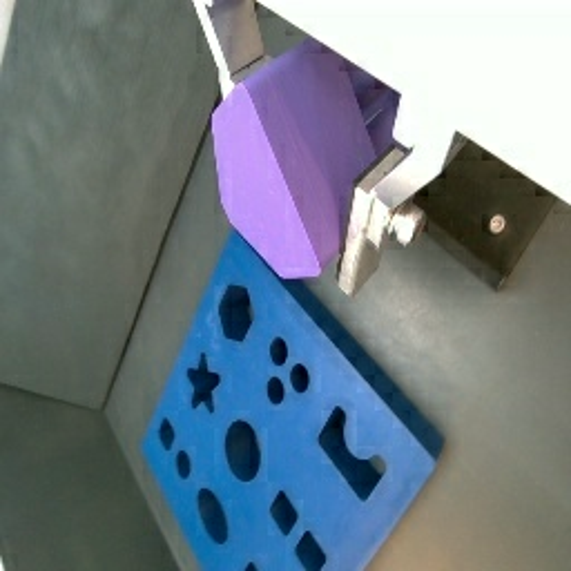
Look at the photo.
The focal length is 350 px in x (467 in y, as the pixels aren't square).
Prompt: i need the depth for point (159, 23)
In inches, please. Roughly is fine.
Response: 15 inches.

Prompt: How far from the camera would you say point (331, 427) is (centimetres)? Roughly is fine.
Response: 30 centimetres.

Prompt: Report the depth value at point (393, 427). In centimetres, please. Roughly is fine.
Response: 26 centimetres.

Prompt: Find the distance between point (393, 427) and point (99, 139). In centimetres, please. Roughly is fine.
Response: 39 centimetres.

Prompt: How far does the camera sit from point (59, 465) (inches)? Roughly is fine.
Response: 18 inches.

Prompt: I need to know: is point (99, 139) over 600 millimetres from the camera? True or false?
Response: False.

